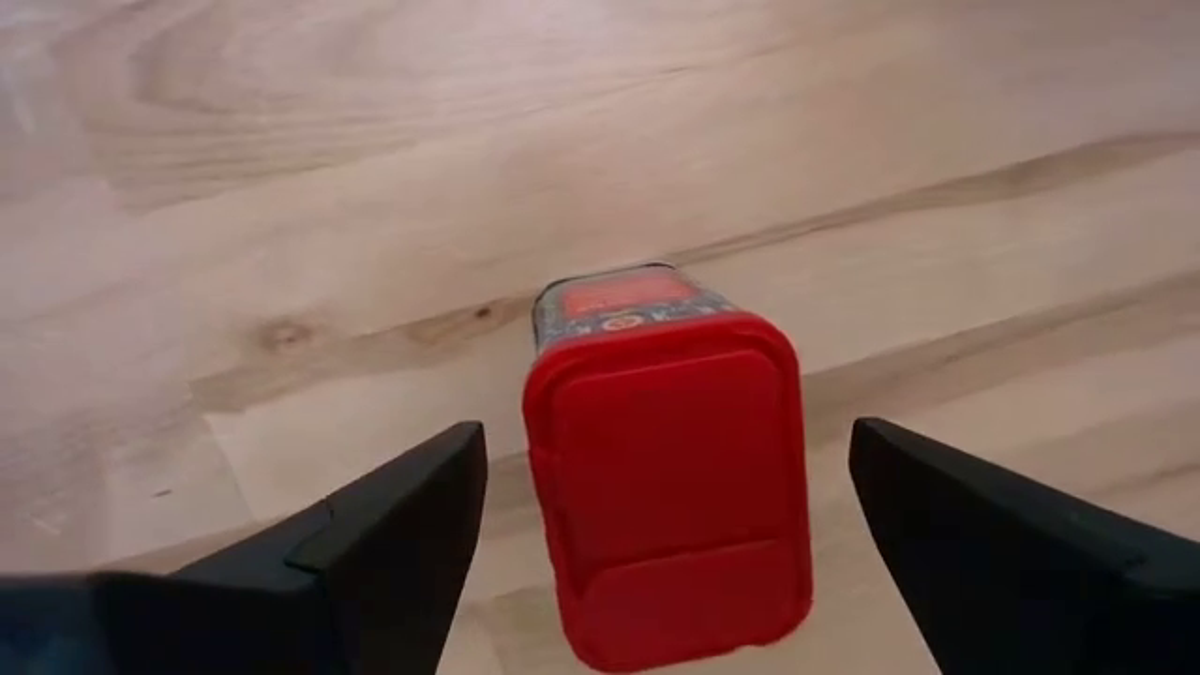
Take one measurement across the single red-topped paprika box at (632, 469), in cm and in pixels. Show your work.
Physical size ≈ 4.7 cm
Edges: (535, 485), (803, 441)
Size in the image = √((803 - 535)² + (485 - 441)²) = 272 px
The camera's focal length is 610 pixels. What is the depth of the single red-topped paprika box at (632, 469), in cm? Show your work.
Distance = focal length × physical size / size in the image = 610 × 4.7 / 272 = 10.5 cm
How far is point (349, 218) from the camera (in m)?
0.17
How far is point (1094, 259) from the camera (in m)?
0.20
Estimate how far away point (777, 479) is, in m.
0.11
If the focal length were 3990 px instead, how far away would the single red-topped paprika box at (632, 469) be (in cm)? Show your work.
Distance = focal length × physical size / size in the image = 3990 × 4.7 / 272 = 68.9 cm
